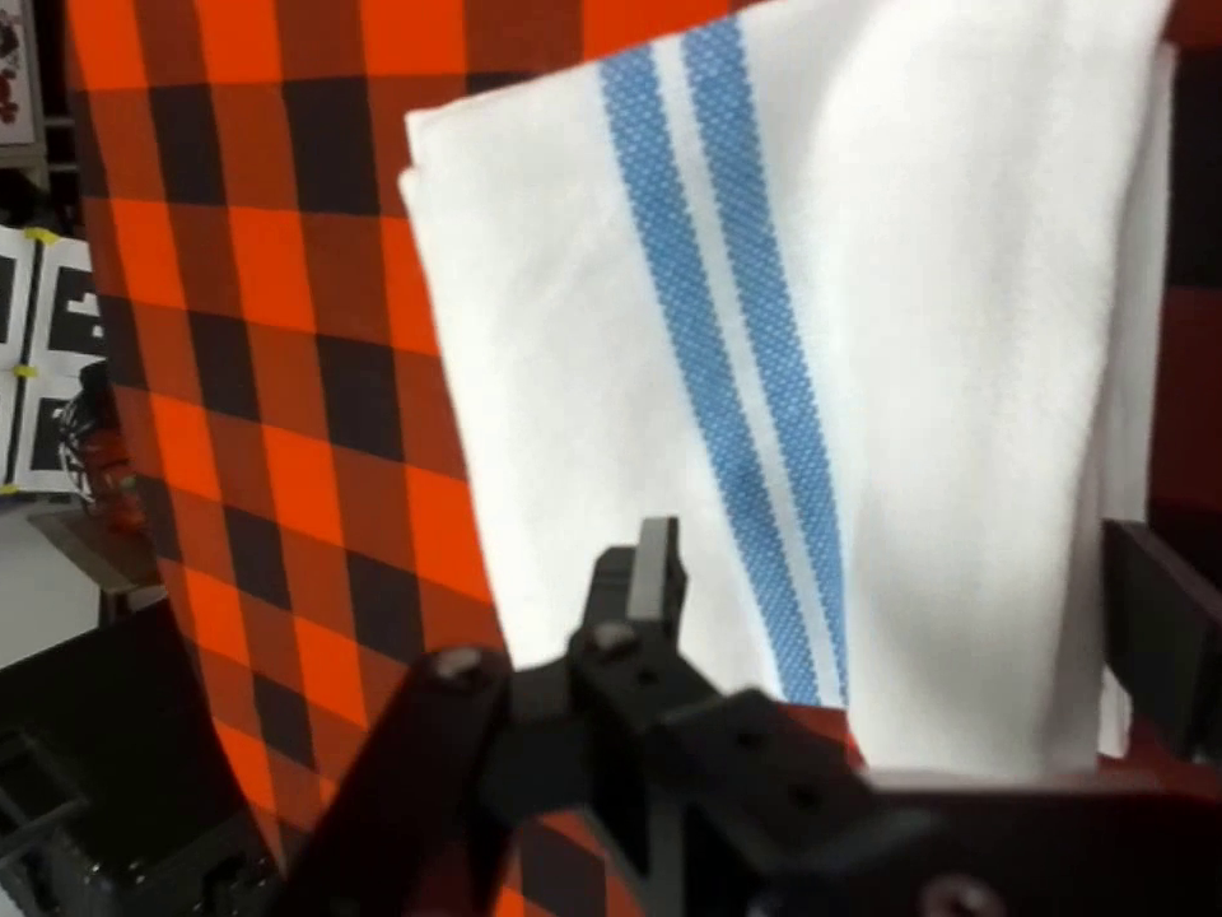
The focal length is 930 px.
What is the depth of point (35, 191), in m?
1.682
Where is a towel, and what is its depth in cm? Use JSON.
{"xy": [834, 371], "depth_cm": 18.2}
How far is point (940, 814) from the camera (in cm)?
9.2
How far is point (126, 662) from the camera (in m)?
1.273
